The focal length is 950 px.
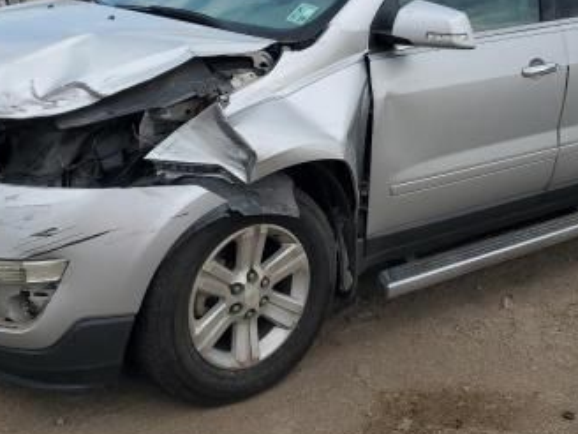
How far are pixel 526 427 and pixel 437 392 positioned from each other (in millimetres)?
354

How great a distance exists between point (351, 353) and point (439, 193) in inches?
28.6

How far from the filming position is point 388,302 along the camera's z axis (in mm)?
4279

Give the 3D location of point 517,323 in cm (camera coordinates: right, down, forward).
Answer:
(99, 46, 413)

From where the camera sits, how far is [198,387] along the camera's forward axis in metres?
3.18

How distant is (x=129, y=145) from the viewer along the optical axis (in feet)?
9.98

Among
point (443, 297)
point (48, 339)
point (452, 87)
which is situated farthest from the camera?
point (443, 297)

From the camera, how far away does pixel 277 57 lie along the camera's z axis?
3.30 m

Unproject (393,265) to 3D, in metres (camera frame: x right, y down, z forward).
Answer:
(0.43, 0.20, 3.93)

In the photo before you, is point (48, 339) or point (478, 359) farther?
point (478, 359)

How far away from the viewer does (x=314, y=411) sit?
335 centimetres

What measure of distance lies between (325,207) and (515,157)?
3.25 feet

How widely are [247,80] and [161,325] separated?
0.88 metres

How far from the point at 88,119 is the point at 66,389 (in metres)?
0.86

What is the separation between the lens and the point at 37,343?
2918 mm

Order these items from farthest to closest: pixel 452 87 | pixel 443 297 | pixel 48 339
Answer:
pixel 443 297 → pixel 452 87 → pixel 48 339

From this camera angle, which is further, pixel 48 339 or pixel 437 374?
pixel 437 374

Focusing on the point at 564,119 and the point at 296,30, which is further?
the point at 564,119

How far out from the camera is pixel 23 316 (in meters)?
2.92

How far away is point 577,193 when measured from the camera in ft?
14.6

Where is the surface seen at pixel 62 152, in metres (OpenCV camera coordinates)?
(-0.71, -0.20, 2.97)

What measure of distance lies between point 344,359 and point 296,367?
23 cm

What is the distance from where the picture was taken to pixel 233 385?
327cm
